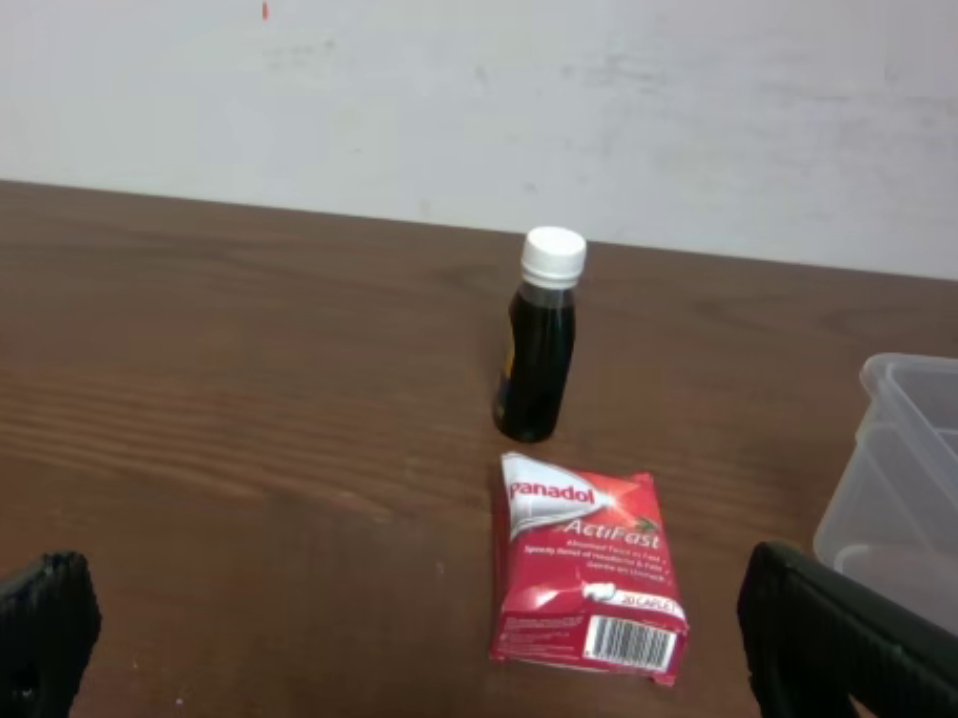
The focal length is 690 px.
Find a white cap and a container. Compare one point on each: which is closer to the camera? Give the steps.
White cap: pixel (553, 246), depth: about 32.1 cm
Container: pixel (946, 525), depth: about 22.1 cm
Compare the depths: 22.1 < 32.1
Closer to the camera: container
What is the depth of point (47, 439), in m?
0.35
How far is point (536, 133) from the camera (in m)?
0.56
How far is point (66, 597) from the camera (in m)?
0.09
